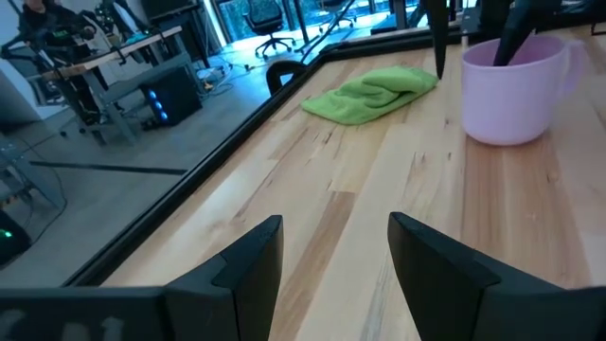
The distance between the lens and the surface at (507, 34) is 0.293 m.
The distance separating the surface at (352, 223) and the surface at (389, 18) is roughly 2.514 m.
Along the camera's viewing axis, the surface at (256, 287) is 0.071 m out.
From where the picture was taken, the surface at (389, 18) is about 2.382 m away.
